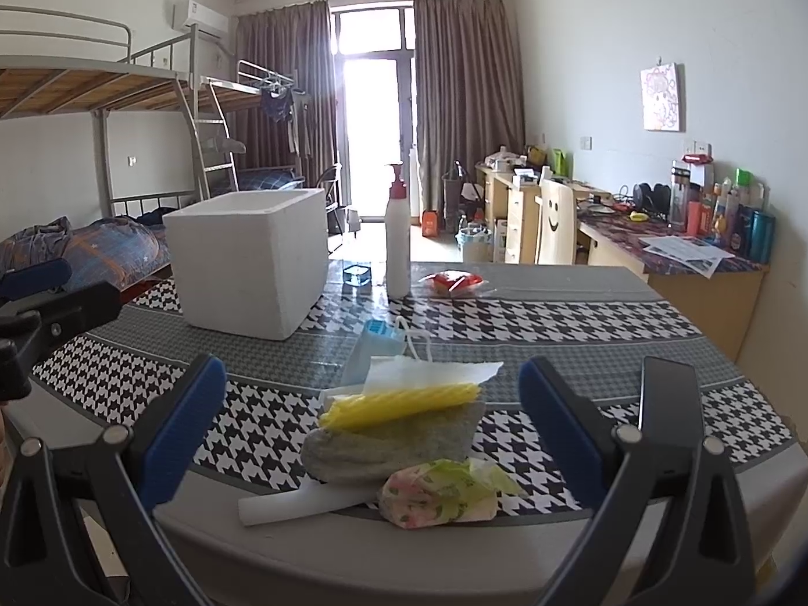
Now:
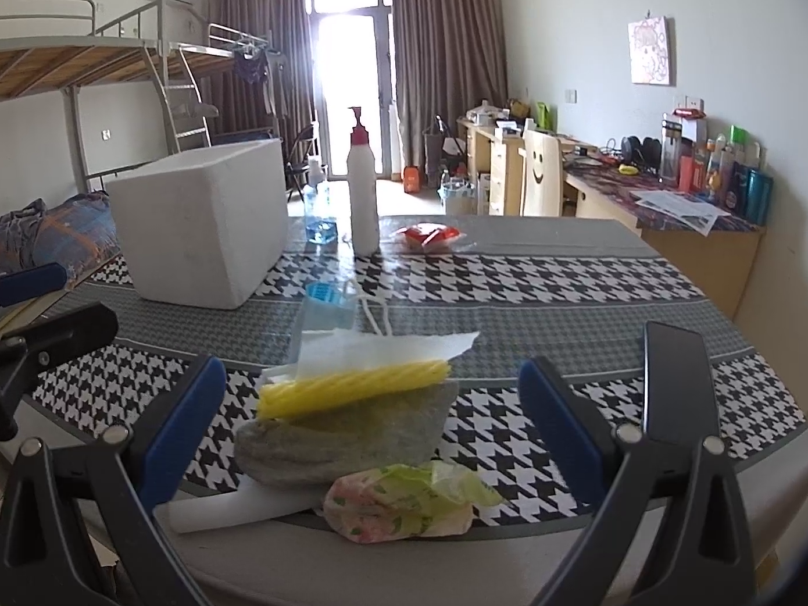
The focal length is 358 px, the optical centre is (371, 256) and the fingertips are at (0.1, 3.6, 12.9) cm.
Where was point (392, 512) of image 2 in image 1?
[436, 499]
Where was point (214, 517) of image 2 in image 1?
[279, 511]
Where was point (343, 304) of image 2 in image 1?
[394, 337]
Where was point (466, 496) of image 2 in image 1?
[494, 485]
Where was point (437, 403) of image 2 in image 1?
[469, 417]
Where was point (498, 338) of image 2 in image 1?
[516, 370]
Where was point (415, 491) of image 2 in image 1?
[455, 481]
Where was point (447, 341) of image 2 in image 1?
[479, 368]
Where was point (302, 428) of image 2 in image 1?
[360, 435]
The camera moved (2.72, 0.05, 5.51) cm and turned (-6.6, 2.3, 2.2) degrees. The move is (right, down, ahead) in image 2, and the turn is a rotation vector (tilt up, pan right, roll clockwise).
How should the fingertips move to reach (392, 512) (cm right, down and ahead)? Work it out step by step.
Same point in image 1: (436, 499)
Lens distortion: large, but it mostly cancels out here
Without the rotation = (436, 499) rotated by (6.6, -2.3, -2.2) degrees = (425, 439)
Parallax in y = 439 − 512 = -73 px
Pixels from centre = 439 − 256 = 183 px
Depth = (focal length × move down − pixels from centre × move ahead) ÷ parallax = (358 × 0.05 − 183 × 5.51) ÷ (-73) = (17.9 − 1008.33) ÷ (-73) = -990.43 ÷ (-73) = 13.6 cm
Right of the camera ≈ 1.0 cm
Down from the camera ≈ 12.0 cm
From the fingertips = (right, down, depth) − fingertips = (1.0, 12.0, 13.6) − (0.1, 3.6, 12.9) = (0.9, 8.4, 0.7) cm
Would the fingertips close on that exact spot? no
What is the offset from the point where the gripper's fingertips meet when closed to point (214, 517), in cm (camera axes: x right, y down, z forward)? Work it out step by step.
Same point in image 1: (279, 511)
Lens distortion: too large to triangulate
Estimated depth ≈ 14.8 cm
Right of the camera ≈ -9.0 cm
Down from the camera ≈ 14.9 cm
From the fingertips = (right, down, depth) − fingertips = (-9.0, 14.9, 14.8) − (0.1, 3.6, 12.9) = (-9.1, 11.3, 1.9) cm
Would the fingertips close on that exact spot? no
